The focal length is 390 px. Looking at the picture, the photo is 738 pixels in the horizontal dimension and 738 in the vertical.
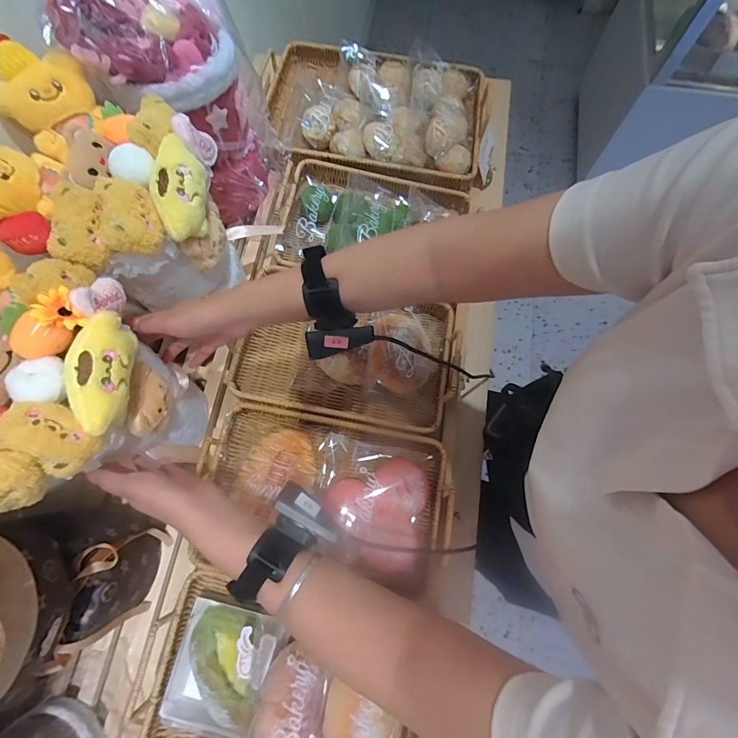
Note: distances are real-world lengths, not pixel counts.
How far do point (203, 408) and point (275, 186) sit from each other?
41.0 cm

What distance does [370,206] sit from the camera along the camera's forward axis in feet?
1.983

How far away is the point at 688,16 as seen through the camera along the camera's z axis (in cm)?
129.3

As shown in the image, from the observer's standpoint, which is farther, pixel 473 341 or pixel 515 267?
pixel 473 341

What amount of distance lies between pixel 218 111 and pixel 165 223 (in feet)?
0.735

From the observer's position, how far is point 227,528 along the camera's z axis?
1.101ft

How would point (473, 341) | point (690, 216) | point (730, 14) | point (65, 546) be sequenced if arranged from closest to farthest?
point (690, 216)
point (65, 546)
point (473, 341)
point (730, 14)

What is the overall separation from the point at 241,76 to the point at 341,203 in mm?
205

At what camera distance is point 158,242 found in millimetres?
367

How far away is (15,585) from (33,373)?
0.166 m

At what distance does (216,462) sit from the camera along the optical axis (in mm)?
488

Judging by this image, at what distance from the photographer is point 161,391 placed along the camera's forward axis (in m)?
0.393

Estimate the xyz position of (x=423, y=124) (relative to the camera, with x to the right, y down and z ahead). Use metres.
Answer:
(0.091, -0.408, 0.643)

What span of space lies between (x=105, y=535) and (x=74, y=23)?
52.1cm

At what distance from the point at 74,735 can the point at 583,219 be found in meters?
0.696

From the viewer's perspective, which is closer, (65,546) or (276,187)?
(65,546)

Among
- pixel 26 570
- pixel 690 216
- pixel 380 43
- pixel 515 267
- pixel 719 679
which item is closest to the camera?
pixel 719 679

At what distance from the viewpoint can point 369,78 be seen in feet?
2.221

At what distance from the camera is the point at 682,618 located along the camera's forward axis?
0.533 ft

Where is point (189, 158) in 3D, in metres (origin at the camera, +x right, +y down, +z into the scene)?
(-0.179, -0.211, 0.385)

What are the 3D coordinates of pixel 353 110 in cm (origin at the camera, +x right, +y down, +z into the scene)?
(-2.6, -44.4, 66.0)

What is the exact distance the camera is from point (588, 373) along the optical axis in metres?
0.259

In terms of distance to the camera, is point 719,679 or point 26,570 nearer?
point 719,679
